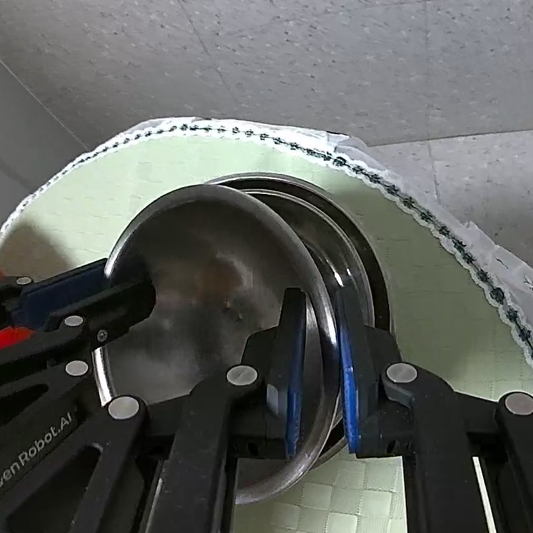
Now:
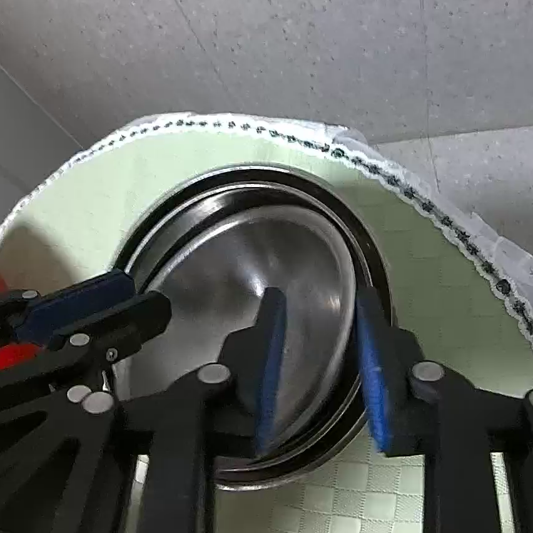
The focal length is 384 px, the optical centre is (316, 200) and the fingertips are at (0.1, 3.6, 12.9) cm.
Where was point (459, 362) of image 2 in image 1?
[456, 367]
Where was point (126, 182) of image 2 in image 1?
[129, 186]
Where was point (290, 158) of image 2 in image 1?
[292, 166]
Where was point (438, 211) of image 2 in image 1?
[436, 220]
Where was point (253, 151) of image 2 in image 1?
[256, 158]
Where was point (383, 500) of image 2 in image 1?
[379, 498]
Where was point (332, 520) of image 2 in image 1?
[330, 516]
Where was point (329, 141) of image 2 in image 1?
[331, 149]
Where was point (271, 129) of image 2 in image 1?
[274, 136]
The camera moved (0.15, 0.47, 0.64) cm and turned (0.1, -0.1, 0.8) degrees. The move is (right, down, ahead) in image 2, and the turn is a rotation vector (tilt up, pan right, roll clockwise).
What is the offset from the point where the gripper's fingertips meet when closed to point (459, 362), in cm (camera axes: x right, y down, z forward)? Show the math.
Match in image 1: (456, 367)
Lens distortion: too large to triangulate
Depth ≈ 17.2 cm
Right of the camera ≈ 7.2 cm
Down from the camera ≈ 8.2 cm
From the fingertips = (right, down, depth) − fingertips = (7.2, 8.2, 17.2) − (0.1, 3.6, 12.9) = (7.1, 4.6, 4.3) cm
Between the fingers? no
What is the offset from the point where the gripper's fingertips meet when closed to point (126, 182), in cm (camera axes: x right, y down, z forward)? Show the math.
Match in image 1: (129, 186)
Lens distortion: too large to triangulate
Depth ≈ 27.8 cm
Right of the camera ≈ -15.1 cm
Down from the camera ≈ -1.4 cm
From the fingertips = (right, down, depth) − fingertips = (-15.1, -1.4, 27.8) − (0.1, 3.6, 12.9) = (-15.2, -5.0, 14.9) cm
Between the fingers? no
